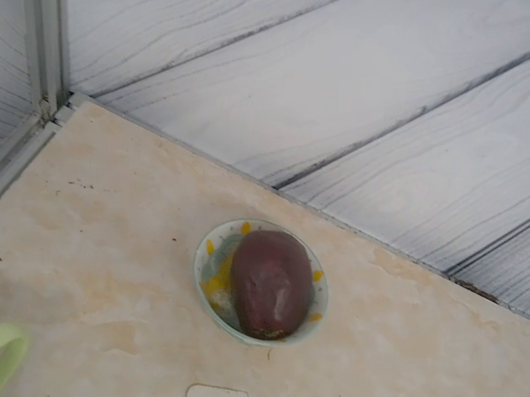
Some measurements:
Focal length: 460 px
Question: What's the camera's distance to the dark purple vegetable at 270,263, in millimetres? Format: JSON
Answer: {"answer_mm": 370}

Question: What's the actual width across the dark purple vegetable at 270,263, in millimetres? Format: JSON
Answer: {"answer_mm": 66}

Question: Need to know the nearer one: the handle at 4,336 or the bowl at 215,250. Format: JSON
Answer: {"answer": "handle"}

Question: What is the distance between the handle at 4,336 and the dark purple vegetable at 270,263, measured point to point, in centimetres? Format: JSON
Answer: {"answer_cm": 19.7}

